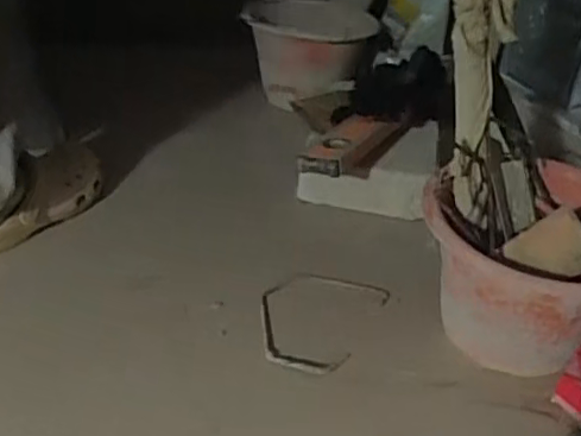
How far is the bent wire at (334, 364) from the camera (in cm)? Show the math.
Edge pixels: (259, 298), (391, 298)
Real span: about 15.0 cm
Span in the image = 391 - 259 = 132 px
Focal length: about 670 px
Distance from the camera = focal length * real span / span in the image = 670 * 15.0 / 132 = 76.1 cm
